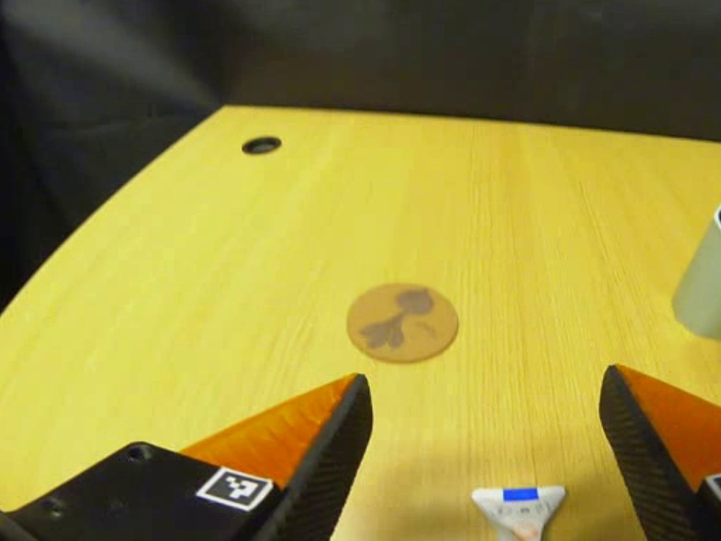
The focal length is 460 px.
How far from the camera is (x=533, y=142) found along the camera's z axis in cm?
52.7

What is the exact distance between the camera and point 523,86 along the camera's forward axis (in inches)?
21.47

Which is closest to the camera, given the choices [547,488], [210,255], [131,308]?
[547,488]

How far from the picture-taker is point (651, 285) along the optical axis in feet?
1.052

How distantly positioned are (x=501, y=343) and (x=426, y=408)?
0.255 feet

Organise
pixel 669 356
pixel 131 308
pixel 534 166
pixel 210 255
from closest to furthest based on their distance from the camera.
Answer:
pixel 669 356 → pixel 131 308 → pixel 210 255 → pixel 534 166

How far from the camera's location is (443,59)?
0.539 metres

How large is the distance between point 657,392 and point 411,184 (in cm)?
38.9

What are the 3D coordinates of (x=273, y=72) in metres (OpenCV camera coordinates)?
(-0.144, -0.316, 0.596)

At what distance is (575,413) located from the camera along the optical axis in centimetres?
25.3

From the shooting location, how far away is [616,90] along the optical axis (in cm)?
51.6

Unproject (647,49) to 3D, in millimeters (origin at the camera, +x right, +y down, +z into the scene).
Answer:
(384, -342, 454)

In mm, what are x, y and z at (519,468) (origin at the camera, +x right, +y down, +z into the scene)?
(82, 138, 233)

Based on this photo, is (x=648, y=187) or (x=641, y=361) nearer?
(x=641, y=361)

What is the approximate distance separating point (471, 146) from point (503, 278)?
0.252m

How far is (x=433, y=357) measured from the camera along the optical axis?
0.304 meters

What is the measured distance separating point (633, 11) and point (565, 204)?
0.341 meters

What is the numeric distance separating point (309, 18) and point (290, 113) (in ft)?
0.536

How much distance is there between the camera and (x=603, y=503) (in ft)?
0.665

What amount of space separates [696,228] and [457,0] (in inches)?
17.15

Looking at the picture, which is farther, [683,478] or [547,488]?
[547,488]

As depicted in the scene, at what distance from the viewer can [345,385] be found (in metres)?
0.144

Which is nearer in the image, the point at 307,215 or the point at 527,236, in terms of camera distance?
the point at 527,236
